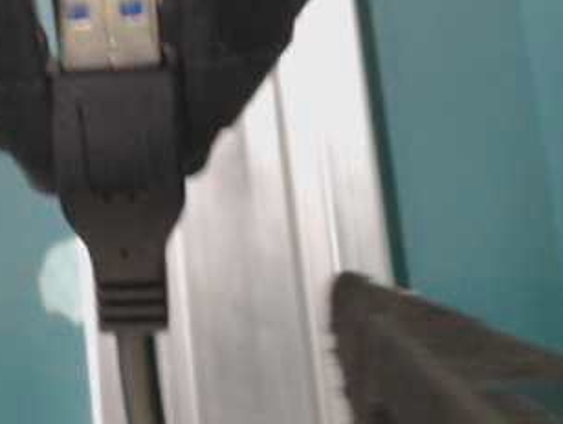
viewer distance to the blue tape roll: Not in frame
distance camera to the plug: 14.7 centimeters
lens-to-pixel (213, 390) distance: 22.8 centimeters
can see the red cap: No
